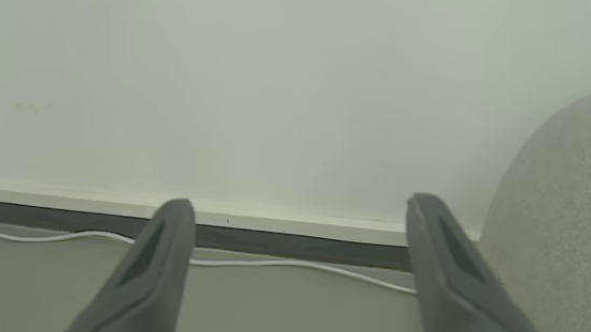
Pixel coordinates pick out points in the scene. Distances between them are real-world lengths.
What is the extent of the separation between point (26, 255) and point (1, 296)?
0.079 m

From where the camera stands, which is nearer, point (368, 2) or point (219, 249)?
point (368, 2)

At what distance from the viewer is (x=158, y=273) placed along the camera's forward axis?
88mm

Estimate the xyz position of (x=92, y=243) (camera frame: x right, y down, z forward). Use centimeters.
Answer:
(-30.0, 11.4, 76.9)

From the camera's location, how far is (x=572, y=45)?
476mm

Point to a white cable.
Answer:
(270, 263)

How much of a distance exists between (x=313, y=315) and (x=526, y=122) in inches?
12.83

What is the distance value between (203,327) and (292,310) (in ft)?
0.356

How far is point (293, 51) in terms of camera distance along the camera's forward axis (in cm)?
54.4

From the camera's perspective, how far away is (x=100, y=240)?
0.772 meters

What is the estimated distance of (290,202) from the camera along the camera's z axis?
0.672m

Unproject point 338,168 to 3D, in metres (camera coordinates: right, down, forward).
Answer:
(0.048, 0.002, 0.622)

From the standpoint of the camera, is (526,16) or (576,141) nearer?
(576,141)

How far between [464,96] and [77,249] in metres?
0.570

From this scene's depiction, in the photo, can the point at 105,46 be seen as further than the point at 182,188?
No

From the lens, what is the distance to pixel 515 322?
78mm

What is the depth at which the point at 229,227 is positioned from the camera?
71.3 cm

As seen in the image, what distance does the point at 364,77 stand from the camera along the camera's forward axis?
21.42 inches
